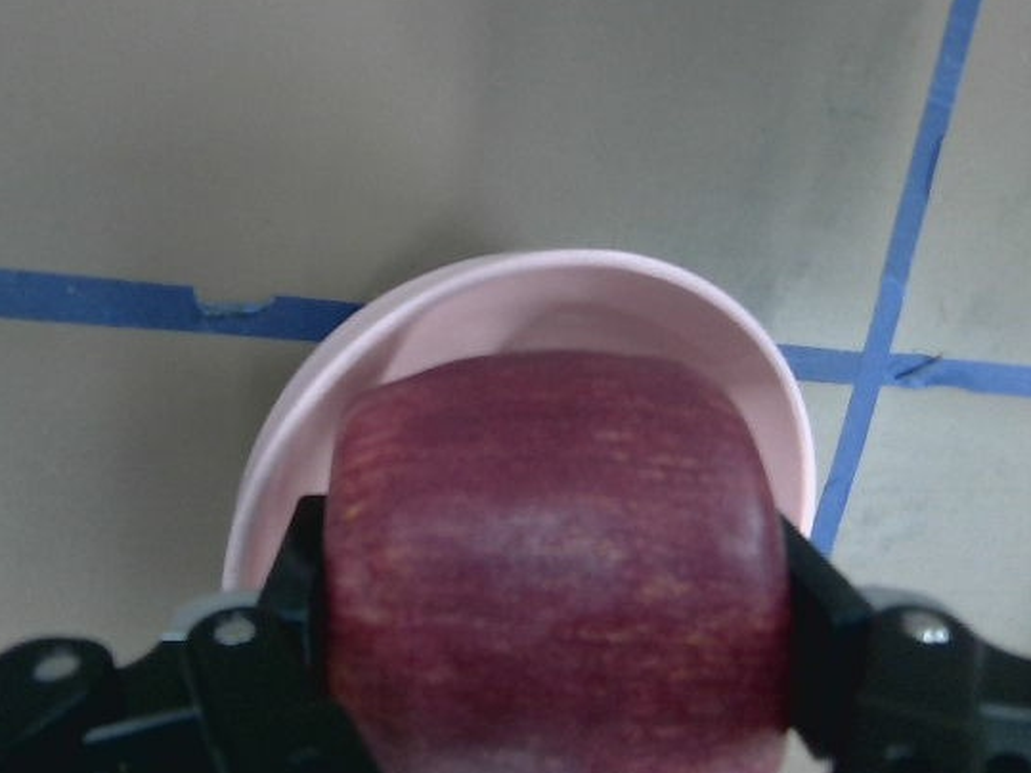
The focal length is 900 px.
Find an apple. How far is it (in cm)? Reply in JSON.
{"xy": [557, 580], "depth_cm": 12.2}
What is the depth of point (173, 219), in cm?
18.0
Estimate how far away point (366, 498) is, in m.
0.130
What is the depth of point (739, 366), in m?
0.186
